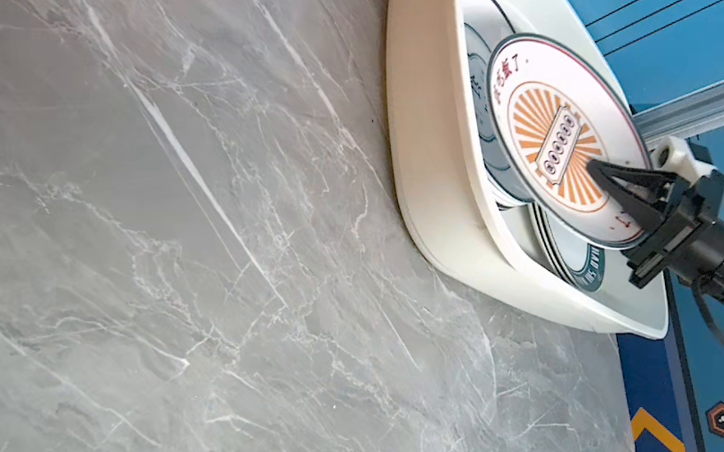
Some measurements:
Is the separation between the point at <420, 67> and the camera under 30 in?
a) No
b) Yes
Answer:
b
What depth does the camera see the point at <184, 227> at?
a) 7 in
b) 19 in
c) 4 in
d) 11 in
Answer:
d
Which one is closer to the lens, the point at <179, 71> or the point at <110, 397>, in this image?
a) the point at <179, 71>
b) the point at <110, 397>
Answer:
b
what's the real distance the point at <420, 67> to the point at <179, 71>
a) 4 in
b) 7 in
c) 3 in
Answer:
b
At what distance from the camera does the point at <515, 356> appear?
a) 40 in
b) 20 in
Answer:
b
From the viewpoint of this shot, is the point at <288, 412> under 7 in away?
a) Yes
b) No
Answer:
b
